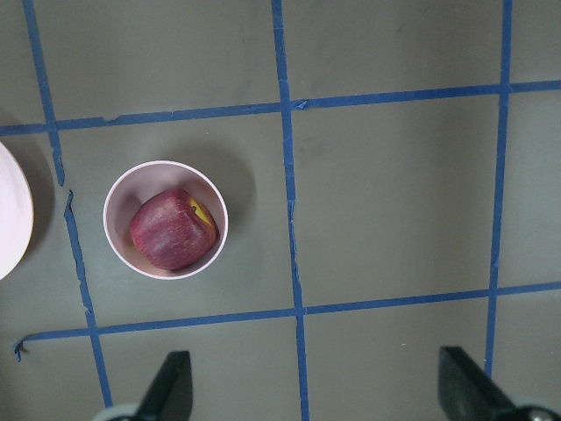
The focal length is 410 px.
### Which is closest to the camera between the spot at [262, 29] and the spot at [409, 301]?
spot at [262, 29]

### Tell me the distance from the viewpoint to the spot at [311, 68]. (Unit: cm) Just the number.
42

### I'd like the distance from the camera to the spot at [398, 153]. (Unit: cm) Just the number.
44

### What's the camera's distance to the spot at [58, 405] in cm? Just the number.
50

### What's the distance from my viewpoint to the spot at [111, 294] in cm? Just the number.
47

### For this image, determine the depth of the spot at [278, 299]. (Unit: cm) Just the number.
48

